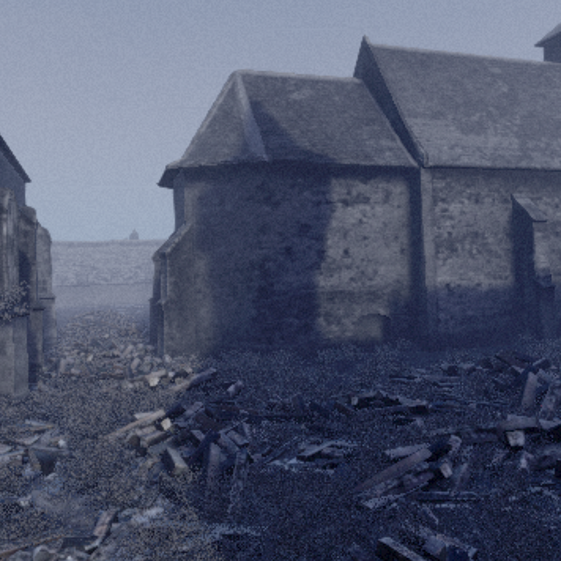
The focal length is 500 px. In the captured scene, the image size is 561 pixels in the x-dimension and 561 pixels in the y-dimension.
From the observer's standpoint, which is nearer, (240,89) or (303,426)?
(303,426)

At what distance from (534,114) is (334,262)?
12470 millimetres

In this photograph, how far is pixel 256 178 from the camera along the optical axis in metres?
17.8

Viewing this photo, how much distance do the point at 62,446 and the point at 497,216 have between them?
17819 millimetres

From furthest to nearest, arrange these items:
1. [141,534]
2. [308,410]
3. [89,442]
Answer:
[308,410], [89,442], [141,534]

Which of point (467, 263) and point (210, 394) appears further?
point (467, 263)

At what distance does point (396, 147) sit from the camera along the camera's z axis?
1985 cm

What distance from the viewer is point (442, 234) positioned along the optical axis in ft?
64.1

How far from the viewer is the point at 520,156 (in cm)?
2081

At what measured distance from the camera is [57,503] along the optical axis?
22.2 ft

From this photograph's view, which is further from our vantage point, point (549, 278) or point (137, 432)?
point (549, 278)

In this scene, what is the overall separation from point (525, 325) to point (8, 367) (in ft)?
59.5

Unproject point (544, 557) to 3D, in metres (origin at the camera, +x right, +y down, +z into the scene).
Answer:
(2.44, 2.57, 5.05)

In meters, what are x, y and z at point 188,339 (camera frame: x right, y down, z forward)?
(-3.49, 2.17, 18.68)

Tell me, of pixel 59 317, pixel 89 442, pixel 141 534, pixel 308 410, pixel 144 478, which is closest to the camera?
pixel 141 534

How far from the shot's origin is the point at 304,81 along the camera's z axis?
2171cm

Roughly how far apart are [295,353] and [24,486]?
1097 centimetres

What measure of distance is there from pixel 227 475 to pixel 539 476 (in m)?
4.29

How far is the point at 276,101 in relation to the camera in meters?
20.0

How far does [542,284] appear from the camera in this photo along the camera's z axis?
64.5 feet

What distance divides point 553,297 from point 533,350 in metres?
3.45

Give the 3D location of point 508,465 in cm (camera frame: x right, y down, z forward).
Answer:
(317, 259, 750)

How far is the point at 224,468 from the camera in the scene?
6.82 m
